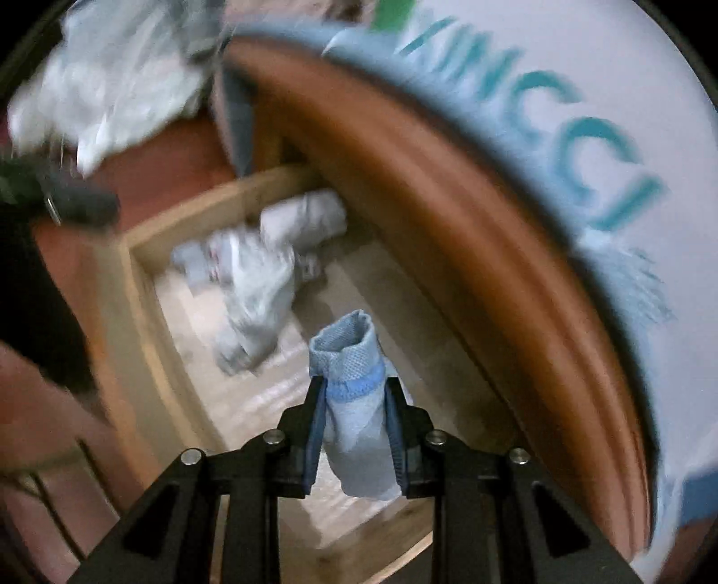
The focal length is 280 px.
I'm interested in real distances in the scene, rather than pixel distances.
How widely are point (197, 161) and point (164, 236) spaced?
67.6 cm

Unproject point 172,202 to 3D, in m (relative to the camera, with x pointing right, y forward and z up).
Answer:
(-0.494, 0.590, 0.293)

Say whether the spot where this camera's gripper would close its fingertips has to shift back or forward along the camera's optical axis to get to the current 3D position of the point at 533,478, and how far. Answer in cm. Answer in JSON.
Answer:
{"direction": "back", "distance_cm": 7.4}

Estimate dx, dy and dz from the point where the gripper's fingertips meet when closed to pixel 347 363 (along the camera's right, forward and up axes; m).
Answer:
(-0.004, -0.018, 0.015)

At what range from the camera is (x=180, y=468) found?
0.194 feet

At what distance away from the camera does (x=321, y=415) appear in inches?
4.04

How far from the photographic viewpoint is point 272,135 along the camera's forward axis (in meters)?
0.22

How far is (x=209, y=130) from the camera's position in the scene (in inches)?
28.97

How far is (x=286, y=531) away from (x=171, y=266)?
0.29 m

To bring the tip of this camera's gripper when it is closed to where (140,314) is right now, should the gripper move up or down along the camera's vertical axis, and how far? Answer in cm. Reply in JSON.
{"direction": "up", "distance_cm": 3.3}

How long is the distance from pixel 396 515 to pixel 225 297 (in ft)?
0.92

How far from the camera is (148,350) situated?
169 mm

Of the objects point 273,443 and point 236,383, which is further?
point 236,383

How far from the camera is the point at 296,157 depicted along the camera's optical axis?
0.850 feet

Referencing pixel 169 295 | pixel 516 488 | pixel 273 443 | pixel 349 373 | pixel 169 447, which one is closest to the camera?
pixel 516 488

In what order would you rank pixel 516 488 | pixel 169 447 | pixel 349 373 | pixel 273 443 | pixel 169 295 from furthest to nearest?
pixel 169 295 > pixel 169 447 > pixel 349 373 > pixel 273 443 > pixel 516 488

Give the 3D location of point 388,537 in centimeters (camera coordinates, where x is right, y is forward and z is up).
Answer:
(3.0, 18.2, -19.9)

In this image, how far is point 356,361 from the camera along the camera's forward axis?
0.11 m

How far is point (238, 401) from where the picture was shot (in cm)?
23.4

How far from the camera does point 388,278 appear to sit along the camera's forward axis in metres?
0.33

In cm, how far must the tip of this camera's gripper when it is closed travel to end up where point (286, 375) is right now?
14.6

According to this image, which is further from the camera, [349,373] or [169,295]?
[169,295]

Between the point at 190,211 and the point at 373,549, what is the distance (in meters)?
0.35

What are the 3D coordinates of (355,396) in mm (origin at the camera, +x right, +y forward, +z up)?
(0, 111, -35)

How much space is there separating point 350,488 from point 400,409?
7.6 cm

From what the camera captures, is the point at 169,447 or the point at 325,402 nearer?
the point at 325,402

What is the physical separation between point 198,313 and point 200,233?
8.3 centimetres
